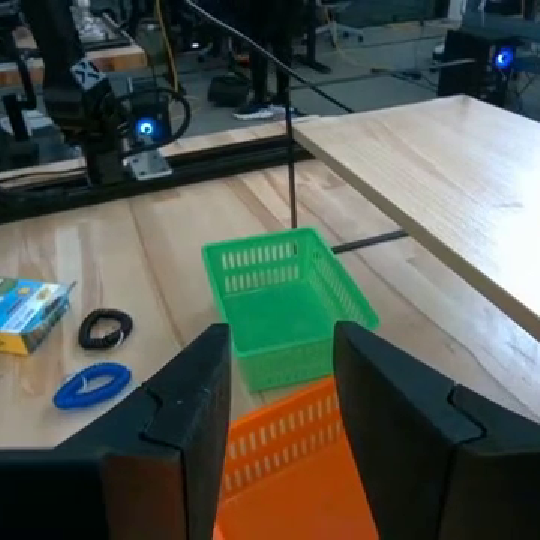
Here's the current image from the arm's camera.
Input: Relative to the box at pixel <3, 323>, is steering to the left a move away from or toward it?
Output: Toward.
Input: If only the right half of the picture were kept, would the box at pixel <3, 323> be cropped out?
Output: Yes.
